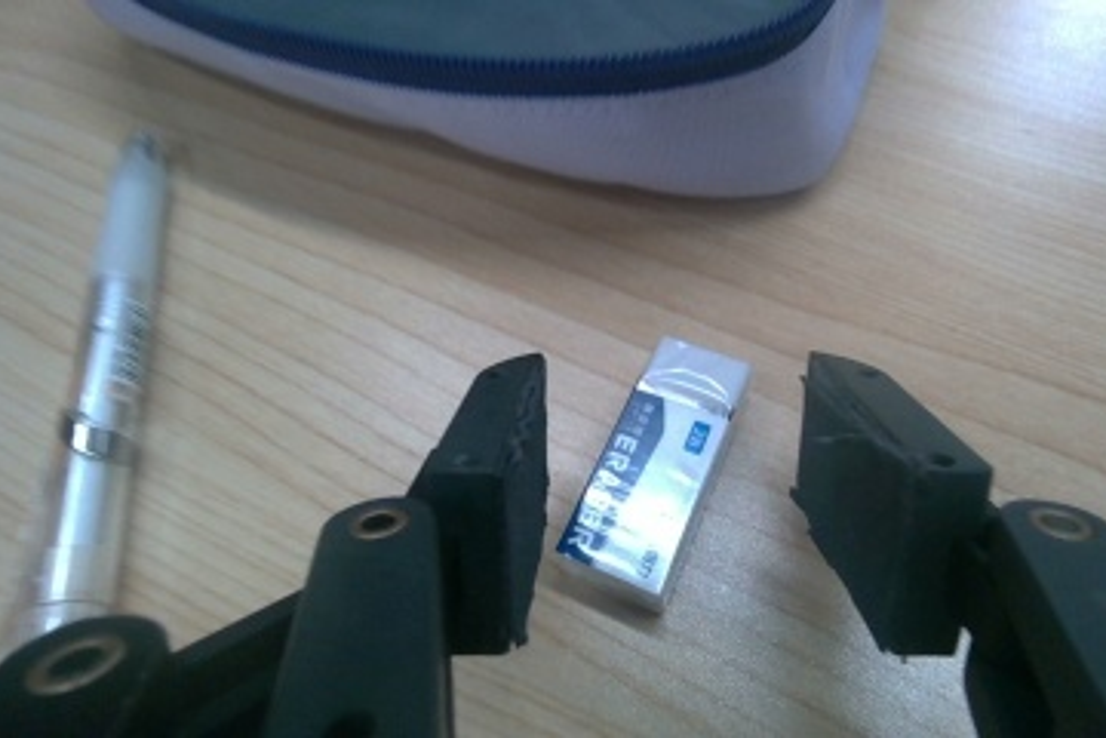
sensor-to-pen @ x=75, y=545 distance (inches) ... 4
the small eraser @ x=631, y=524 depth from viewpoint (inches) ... 4
